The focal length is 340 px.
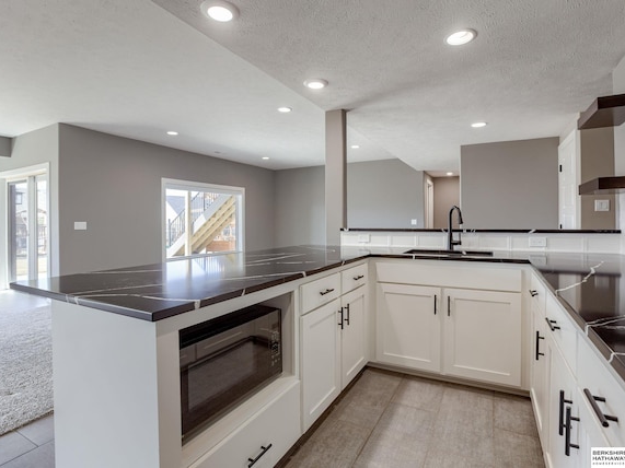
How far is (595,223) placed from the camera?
3.41 metres

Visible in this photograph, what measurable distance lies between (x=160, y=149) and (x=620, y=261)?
5857 mm

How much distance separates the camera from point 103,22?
212 centimetres

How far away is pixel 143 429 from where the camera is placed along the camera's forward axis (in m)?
0.98

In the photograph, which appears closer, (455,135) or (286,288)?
(286,288)

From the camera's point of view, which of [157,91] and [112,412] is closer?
[112,412]

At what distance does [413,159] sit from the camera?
5.87 meters

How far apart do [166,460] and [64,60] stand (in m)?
2.98

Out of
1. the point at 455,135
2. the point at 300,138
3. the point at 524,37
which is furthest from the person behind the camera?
the point at 300,138

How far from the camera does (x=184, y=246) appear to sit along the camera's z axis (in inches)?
257

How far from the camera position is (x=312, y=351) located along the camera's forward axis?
1.72 metres

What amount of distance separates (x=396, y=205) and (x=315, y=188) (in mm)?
1893

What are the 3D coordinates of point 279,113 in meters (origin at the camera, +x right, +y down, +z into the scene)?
(-0.37, -1.37, 3.87)

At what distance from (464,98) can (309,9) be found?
1855 mm

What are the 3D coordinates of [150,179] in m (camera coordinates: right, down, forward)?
(-2.59, -0.87, 5.49)

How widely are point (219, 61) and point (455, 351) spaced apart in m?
2.71

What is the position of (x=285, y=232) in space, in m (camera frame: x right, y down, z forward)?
(-0.65, -0.04, 8.17)

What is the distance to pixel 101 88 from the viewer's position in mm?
3154

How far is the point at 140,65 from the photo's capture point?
268 centimetres

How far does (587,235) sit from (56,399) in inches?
123

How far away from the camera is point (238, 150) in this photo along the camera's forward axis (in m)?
5.93

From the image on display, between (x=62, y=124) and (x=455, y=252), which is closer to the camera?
(x=455, y=252)

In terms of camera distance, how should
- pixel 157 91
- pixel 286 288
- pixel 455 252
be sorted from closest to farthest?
pixel 286 288 < pixel 455 252 < pixel 157 91
